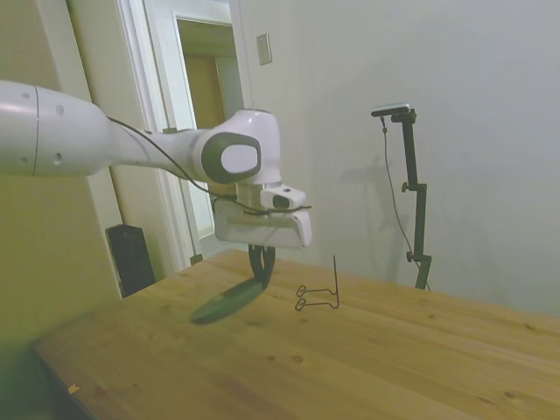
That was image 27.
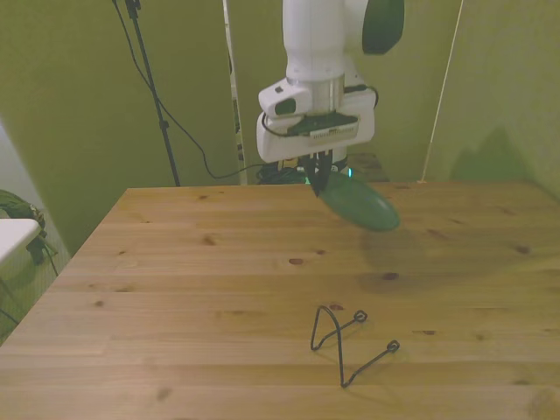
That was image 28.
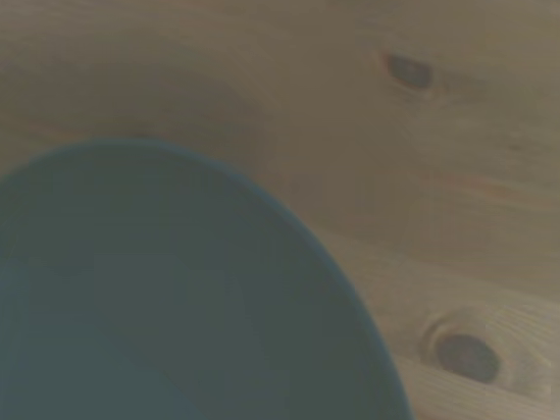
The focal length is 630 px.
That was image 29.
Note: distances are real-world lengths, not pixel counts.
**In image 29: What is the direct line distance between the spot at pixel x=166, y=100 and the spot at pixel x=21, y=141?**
About 0.074 m.

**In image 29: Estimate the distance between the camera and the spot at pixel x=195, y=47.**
About 0.306 m.

